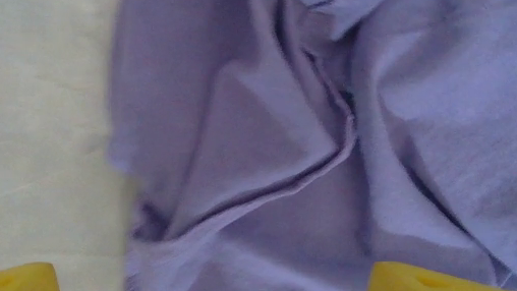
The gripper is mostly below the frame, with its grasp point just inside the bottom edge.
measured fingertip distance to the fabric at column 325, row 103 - 9.4 cm
